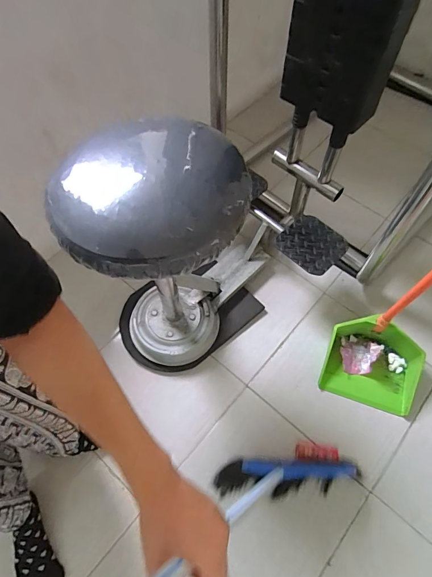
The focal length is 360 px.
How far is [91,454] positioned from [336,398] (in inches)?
26.57

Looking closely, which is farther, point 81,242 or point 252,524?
point 252,524

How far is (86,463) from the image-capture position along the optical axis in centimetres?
94.3

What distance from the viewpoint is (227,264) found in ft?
3.781

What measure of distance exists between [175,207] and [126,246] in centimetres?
9.7

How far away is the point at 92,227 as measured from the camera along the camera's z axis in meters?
0.534

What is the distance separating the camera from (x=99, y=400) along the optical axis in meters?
0.315

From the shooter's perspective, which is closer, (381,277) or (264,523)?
(264,523)

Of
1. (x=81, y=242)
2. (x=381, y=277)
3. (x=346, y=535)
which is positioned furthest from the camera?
(x=381, y=277)

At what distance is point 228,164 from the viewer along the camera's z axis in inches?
24.32

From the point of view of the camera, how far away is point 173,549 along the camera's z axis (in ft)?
0.966

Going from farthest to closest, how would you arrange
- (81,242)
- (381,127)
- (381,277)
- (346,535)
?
1. (381,127)
2. (381,277)
3. (346,535)
4. (81,242)

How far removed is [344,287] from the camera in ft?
3.746

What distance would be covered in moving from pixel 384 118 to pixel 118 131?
1267 millimetres

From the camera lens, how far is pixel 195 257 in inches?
21.34

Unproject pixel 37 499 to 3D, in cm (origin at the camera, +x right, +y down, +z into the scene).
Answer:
(-43.8, 51.9, 88.5)

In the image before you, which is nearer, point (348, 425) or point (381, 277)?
point (348, 425)

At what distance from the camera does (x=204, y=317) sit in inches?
41.52

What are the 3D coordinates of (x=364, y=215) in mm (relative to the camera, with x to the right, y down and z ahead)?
(519, -255, 1259)

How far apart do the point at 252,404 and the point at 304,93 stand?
0.799 meters

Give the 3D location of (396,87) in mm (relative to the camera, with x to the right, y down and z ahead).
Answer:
(772, -858, 1543)

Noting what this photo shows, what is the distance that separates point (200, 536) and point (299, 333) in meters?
0.820

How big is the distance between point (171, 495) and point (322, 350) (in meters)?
0.812
